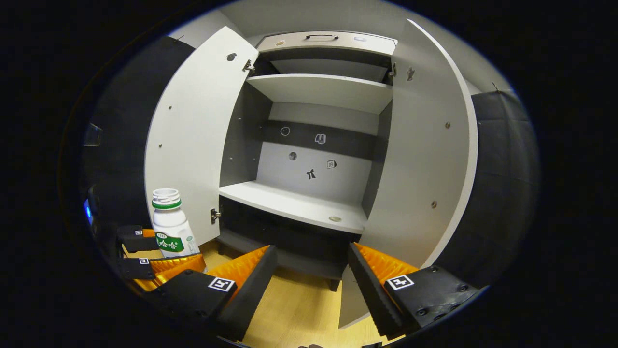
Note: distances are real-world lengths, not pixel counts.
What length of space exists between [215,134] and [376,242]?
50.9cm

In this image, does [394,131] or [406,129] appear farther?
[394,131]

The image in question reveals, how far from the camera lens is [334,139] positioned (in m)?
0.60

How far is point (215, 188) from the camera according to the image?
0.42 m

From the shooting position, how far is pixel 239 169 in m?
0.55

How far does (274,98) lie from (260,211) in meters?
0.59

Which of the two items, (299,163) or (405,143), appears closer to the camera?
(405,143)

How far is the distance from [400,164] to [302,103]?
0.54 m

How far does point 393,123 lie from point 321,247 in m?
0.56

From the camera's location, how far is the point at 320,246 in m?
0.57

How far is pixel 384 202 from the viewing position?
29.3cm

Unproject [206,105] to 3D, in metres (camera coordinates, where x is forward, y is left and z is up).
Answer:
(0.289, 0.269, 0.214)

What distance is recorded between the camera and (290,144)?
63.8 cm

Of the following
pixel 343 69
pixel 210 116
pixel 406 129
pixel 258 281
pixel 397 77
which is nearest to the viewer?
pixel 258 281

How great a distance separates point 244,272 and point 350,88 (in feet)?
1.75

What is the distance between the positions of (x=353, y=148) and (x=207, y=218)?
0.61 m

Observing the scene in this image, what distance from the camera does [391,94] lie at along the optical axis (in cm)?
35.6

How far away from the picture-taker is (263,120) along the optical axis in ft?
2.00

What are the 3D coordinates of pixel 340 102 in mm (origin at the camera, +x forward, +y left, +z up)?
(526, -120, 335)

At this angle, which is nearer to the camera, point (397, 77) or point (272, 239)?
point (397, 77)

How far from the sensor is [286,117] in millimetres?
629

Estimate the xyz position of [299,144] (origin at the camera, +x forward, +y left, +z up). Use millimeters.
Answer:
(631, 45, 158)

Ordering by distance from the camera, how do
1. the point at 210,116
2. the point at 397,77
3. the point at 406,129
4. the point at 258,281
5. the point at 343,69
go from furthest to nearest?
the point at 343,69 > the point at 210,116 > the point at 397,77 > the point at 406,129 > the point at 258,281
